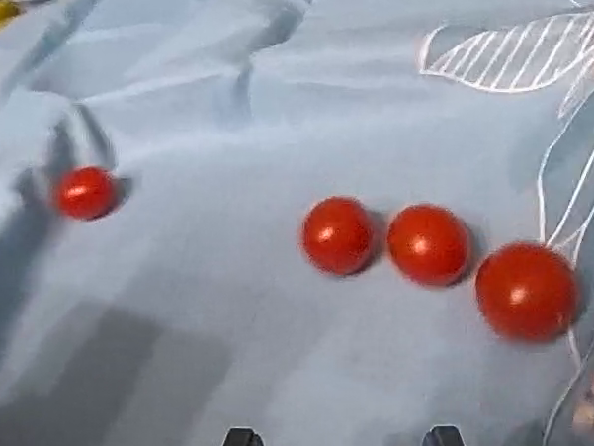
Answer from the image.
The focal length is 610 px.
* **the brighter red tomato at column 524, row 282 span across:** 3.0cm
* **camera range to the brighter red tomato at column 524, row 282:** 17.5cm
